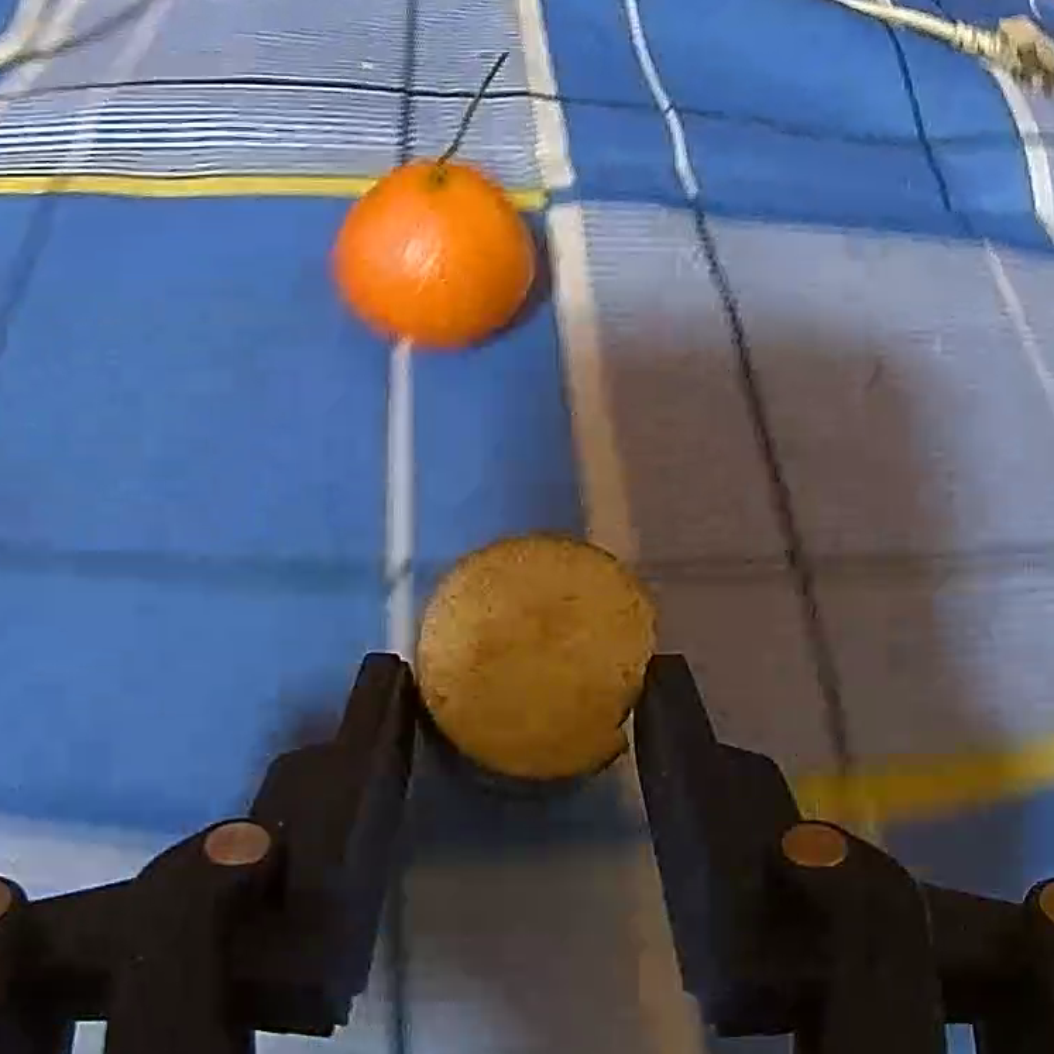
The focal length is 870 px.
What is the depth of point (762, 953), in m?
0.061
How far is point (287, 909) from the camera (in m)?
0.066
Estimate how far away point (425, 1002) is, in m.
0.108
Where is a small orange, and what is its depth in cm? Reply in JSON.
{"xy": [436, 258], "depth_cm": 16.2}
